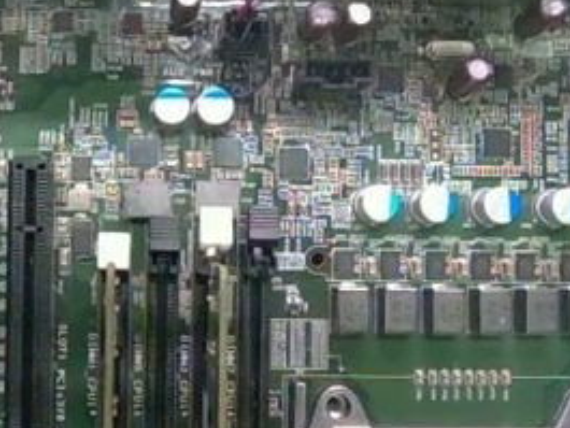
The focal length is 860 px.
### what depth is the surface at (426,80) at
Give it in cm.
19.9cm

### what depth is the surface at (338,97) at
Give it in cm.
19.5cm

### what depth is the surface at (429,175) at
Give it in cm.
19.8cm

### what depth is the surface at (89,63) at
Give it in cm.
18.7cm

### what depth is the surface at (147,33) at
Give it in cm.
18.9cm

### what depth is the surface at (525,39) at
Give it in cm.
20.3cm

